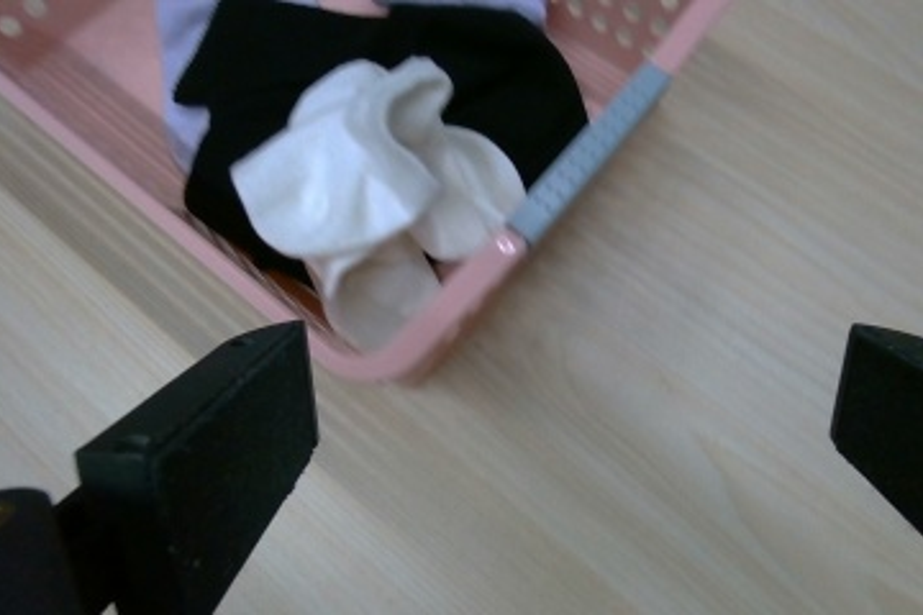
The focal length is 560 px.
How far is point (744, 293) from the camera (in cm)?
25.1
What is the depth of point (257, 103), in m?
0.247
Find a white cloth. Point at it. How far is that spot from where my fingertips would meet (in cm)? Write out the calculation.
Where the fingertips would meet: pixel (568, 339), depth ≈ 11.2 cm
White cloth: pixel (367, 180), depth ≈ 20.3 cm
Forward = object depth − fingertip depth = 20.3 − 11.2 = 9.1 cm
Right of the fingertips ≈ -6.6 cm
Down from the fingertips ≈ -5.3 cm
Total distance = √(forward² + right² + down²) = √(9.1² + (-6.6)² + (-5.3)²) = 12.4 cm
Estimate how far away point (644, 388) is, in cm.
23.8
